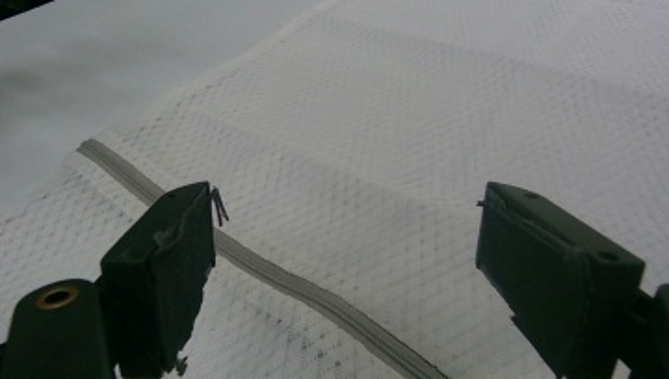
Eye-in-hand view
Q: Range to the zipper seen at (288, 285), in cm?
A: Approximately 18.5 centimeters.
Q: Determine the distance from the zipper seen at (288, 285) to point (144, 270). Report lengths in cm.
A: Approximately 12.6 centimeters.
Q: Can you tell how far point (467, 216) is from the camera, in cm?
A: Approximately 20.7 centimeters.
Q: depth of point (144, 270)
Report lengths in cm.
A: Approximately 6.4 centimeters.
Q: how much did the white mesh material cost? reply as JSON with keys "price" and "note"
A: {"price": null, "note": "can't tell the price from the photo"}
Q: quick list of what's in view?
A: Two dark gripper fingers, a white mesh-textured fabric with a grey zipper-like strip, and a plain pale surface beside it.
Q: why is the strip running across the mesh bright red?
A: It isn't red, the strip across the mesh is grey.
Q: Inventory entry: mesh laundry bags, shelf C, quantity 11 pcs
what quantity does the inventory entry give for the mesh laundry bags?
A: The entry gives 11 pcs.
